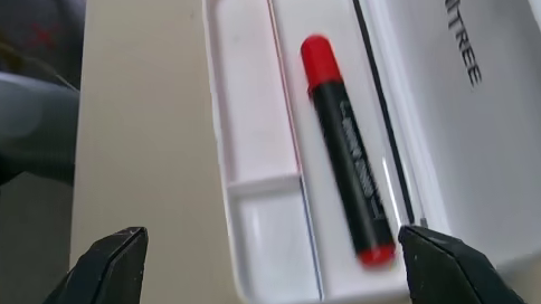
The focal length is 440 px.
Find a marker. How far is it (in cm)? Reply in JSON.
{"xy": [369, 226], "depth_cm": 19.9}
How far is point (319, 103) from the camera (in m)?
0.224
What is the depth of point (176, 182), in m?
0.232
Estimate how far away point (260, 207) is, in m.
0.221
